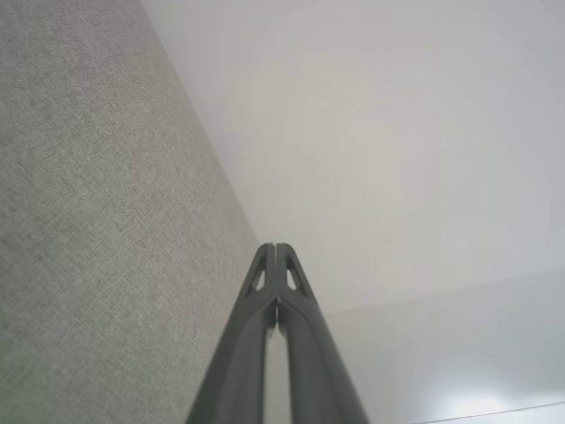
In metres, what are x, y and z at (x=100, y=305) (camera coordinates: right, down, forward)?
(-0.109, 0.056, 0.172)

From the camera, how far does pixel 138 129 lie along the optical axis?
0.815 feet

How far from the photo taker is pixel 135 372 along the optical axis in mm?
184

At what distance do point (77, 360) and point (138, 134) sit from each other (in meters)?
0.17

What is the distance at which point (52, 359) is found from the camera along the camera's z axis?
0.14m

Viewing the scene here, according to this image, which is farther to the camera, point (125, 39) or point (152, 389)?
point (125, 39)

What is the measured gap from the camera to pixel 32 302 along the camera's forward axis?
0.455ft

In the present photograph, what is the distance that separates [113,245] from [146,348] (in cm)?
7.3

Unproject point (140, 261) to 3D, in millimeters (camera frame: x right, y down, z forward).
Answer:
(-102, 36, 209)

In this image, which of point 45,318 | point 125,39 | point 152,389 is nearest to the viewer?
point 45,318

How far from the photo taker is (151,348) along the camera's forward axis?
199 millimetres

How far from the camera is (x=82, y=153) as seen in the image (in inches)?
7.30

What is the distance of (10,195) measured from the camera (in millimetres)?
140

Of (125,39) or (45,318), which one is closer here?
(45,318)

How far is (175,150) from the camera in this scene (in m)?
0.30

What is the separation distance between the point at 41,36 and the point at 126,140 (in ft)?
0.27

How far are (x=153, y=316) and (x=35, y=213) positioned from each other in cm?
10.2

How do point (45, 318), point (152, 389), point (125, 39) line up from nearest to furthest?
point (45, 318) → point (152, 389) → point (125, 39)

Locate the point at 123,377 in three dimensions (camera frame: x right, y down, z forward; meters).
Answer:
(-0.097, 0.101, 0.176)

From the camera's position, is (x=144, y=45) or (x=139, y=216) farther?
(x=144, y=45)

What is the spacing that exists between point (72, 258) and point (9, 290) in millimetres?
34

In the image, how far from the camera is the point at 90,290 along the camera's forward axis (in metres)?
0.17
